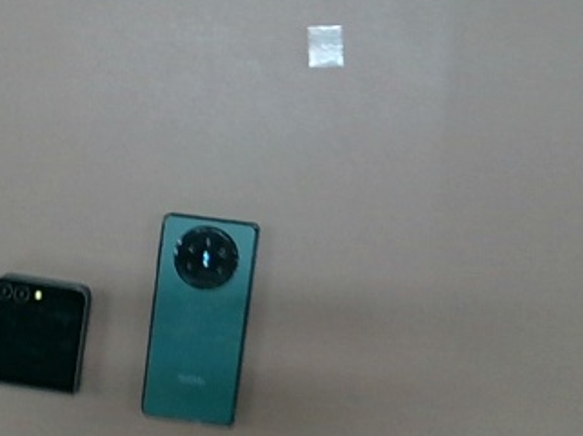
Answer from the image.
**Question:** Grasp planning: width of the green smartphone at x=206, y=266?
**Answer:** The width across the green smartphone at x=206, y=266 works out to 2.8 inches.

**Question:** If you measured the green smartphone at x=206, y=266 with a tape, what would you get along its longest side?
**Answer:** The longest visible dimension of the green smartphone at x=206, y=266 is 6.0 inches.

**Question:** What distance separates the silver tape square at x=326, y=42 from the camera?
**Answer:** The distance between the lens and the silver tape square at x=326, y=42 is 20.3 inches.

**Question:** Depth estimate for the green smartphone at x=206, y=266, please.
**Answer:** From where the picture was taken, the green smartphone at x=206, y=266 is about 20.5 inches away.

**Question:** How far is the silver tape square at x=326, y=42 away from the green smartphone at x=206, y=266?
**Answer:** A straight line from the silver tape square at x=326, y=42 to the green smartphone at x=206, y=266 would be 7.3 inches long.

